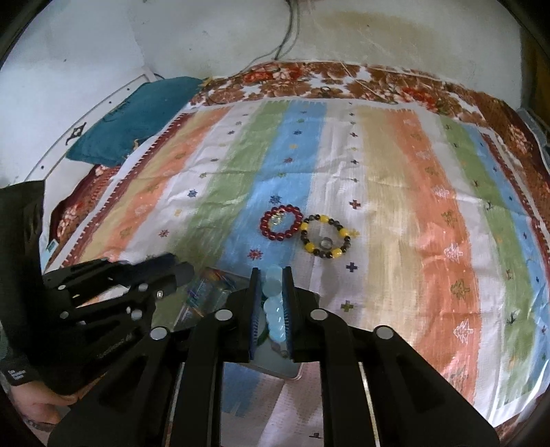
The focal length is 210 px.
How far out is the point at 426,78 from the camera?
570mm

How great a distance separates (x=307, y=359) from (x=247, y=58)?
112.3cm

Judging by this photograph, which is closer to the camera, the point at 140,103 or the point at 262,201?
the point at 262,201

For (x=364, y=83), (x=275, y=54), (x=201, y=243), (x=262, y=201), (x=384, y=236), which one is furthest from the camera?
(x=275, y=54)

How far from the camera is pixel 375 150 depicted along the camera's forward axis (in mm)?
418

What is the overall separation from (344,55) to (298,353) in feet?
3.38

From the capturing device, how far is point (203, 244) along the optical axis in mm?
343

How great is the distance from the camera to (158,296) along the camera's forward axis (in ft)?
0.40

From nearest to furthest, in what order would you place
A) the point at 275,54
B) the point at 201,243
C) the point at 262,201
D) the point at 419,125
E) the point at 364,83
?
1. the point at 201,243
2. the point at 262,201
3. the point at 419,125
4. the point at 364,83
5. the point at 275,54

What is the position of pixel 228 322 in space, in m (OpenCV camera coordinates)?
(-0.017, 0.036, 0.072)

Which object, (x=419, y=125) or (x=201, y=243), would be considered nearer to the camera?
(x=201, y=243)

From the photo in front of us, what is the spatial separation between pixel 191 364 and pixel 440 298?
317 millimetres

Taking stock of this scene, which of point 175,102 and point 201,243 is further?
point 175,102

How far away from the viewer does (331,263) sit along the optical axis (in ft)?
0.94

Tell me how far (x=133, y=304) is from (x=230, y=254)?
0.23 metres

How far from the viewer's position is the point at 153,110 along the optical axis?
68.8 centimetres

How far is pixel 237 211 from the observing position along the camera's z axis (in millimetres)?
382

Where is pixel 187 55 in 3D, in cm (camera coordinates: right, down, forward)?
(-47.5, -92.1, 79.9)

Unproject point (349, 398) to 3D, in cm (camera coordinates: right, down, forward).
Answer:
(2.0, 4.6, 4.0)

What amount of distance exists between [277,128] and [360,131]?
22.2cm

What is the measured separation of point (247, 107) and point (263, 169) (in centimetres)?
37.5

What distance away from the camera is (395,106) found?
0.55 meters

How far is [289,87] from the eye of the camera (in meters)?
0.71
